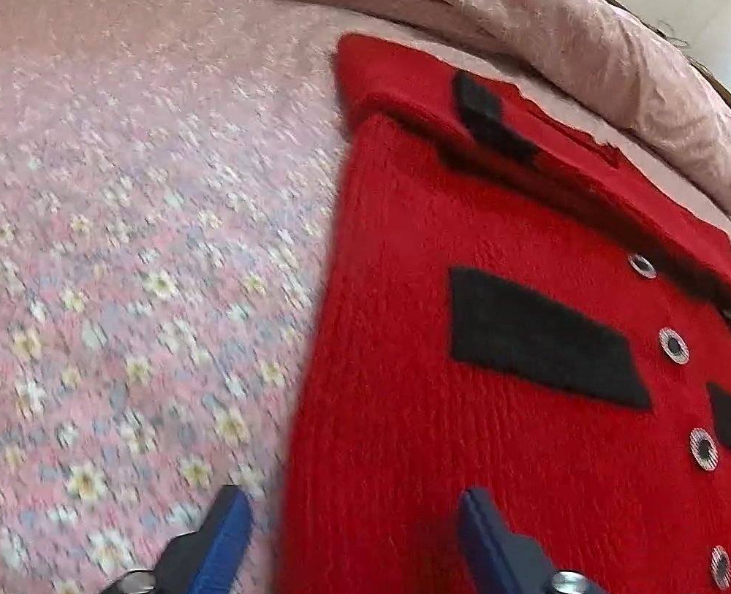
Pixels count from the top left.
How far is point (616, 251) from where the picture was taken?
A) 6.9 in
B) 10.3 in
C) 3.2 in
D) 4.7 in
B
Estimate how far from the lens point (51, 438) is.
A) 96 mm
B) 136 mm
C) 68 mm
A
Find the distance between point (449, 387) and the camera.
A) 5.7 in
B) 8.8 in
A
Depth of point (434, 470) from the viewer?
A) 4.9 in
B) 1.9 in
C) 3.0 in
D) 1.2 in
A
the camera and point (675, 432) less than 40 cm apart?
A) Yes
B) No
A
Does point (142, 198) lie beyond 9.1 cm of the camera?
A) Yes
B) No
A
